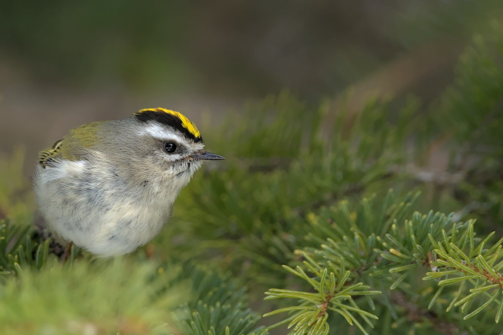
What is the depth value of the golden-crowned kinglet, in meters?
About 0.175 m.

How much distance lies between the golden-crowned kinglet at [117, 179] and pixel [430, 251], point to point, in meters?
Roughly 0.084 m.

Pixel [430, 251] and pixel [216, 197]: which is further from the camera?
Pixel [216, 197], I'd say.

